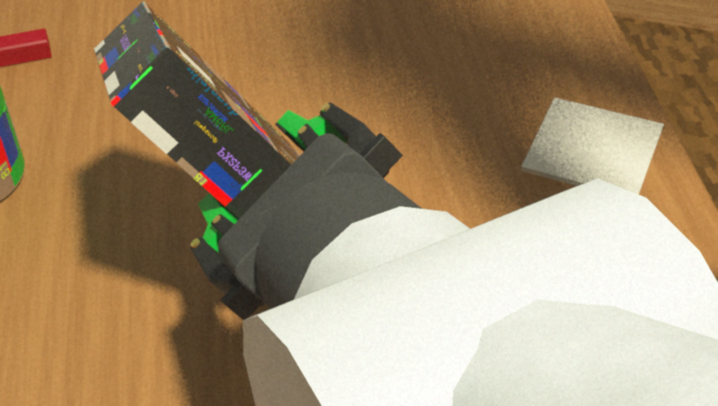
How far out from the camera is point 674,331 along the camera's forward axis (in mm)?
267

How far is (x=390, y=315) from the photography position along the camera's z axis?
11.57 inches

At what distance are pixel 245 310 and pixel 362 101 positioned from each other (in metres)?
0.30

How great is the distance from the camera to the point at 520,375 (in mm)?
265

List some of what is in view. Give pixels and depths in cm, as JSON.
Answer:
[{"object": "tile", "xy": [593, 146], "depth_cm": 70.6}]

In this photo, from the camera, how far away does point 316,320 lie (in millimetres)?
298

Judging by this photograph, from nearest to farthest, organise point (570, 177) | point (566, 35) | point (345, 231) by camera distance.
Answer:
point (345, 231), point (570, 177), point (566, 35)

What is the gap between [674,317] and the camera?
0.30 m

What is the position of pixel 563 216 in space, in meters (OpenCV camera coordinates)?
(0.060, 0.004, 0.323)

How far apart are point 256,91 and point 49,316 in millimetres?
222

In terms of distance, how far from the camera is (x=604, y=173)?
0.69m

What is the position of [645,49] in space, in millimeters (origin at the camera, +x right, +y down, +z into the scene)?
(527, -283, 2040)

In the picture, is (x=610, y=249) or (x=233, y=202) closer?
(x=610, y=249)

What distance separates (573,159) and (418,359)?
437 millimetres

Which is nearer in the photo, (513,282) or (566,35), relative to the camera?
(513,282)

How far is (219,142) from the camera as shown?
51.5 cm

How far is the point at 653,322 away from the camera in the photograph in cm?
27.6

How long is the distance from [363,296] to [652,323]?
3.05 inches
